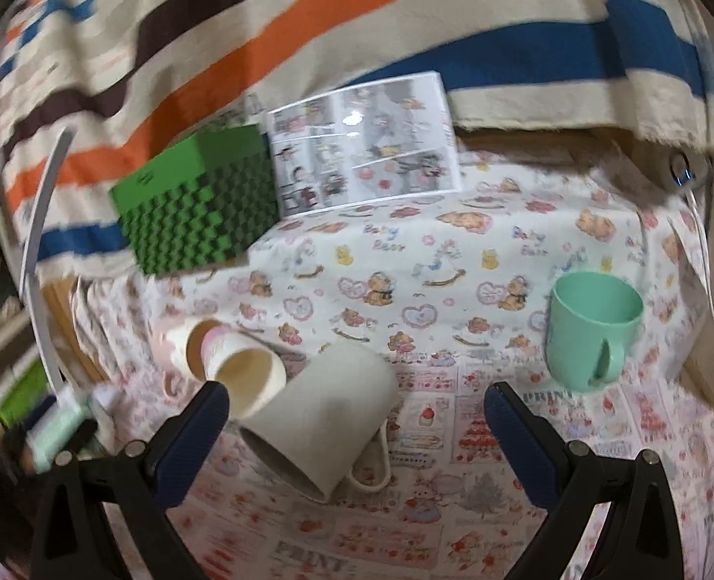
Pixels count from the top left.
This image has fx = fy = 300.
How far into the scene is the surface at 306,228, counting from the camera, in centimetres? 31.1
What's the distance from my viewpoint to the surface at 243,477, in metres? 0.215
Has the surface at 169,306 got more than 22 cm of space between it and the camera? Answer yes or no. Yes
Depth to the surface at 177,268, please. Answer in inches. 12.3
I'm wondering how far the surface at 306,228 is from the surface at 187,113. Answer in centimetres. 25.1
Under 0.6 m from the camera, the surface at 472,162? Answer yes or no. Yes
